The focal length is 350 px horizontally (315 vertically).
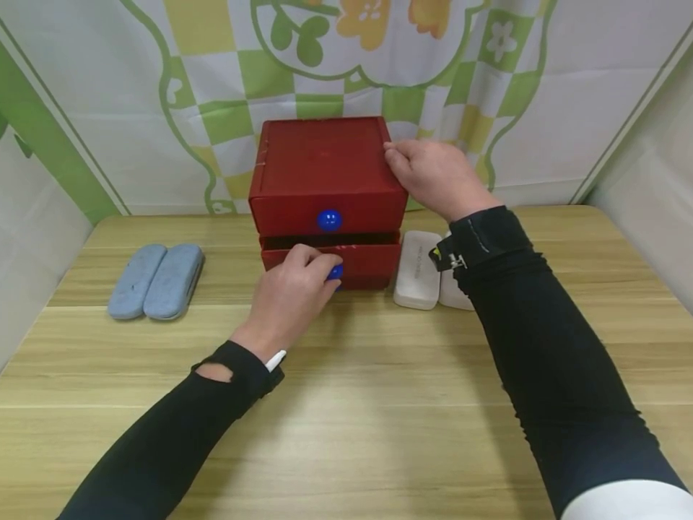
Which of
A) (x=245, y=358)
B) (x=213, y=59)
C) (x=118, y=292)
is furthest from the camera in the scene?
(x=118, y=292)

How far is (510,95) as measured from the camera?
54.6 centimetres

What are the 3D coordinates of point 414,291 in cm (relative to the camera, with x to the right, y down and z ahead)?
(10.1, 5.2, 53.7)

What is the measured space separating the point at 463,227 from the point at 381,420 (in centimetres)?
28.2

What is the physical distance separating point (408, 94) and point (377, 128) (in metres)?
0.096

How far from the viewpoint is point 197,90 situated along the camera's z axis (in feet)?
1.585

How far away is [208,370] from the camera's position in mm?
344

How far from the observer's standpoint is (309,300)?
0.389m

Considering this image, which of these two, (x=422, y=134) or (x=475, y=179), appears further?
(x=422, y=134)

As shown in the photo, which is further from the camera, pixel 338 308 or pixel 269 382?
pixel 338 308

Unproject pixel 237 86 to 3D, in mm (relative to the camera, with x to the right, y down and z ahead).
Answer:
(-155, -274, 491)

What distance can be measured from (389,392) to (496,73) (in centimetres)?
52.5

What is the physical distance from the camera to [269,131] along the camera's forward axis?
1.667ft

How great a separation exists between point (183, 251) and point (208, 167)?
0.165 meters

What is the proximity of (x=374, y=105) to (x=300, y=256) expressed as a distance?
0.337m

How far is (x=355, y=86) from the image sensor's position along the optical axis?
51.8 centimetres

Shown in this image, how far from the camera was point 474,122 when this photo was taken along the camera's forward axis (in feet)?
1.977

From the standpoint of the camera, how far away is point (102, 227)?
668mm

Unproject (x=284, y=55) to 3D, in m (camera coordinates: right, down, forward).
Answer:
(-0.083, -0.303, 0.466)

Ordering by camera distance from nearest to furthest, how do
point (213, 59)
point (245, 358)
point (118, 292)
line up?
point (245, 358) < point (213, 59) < point (118, 292)

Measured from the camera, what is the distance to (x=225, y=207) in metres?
0.688

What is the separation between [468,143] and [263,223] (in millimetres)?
408
